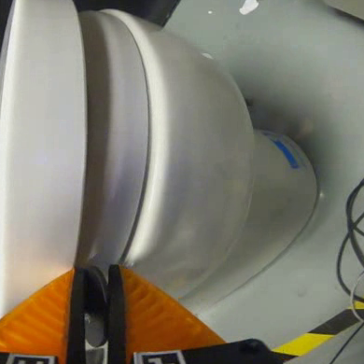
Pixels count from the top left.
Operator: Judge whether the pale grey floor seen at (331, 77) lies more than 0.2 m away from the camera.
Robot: Yes
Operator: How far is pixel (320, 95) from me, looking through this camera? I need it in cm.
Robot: 52.2 cm
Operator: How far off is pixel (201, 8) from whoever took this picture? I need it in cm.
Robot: 81.6 cm
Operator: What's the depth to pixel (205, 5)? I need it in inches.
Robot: 31.5 in
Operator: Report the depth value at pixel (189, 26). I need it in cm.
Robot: 85.8 cm
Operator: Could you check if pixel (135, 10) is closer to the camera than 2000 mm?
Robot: Yes
